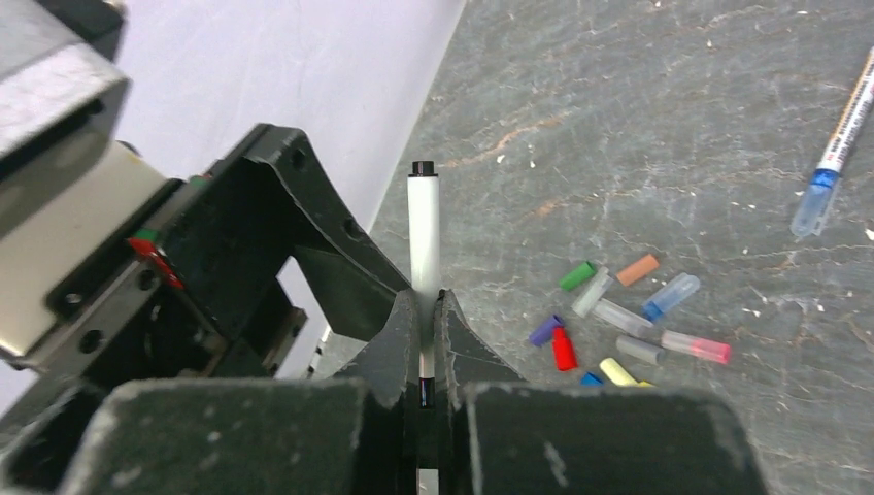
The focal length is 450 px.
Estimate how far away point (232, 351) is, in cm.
15.3
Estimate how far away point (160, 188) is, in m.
0.13
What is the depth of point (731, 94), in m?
0.34
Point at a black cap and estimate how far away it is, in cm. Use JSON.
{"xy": [423, 167], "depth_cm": 14.0}
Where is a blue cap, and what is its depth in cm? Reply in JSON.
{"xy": [541, 335], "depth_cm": 37.9}
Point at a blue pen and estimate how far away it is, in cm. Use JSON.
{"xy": [820, 193], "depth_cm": 27.5}
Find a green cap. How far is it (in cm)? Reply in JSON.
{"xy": [583, 270], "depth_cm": 37.0}
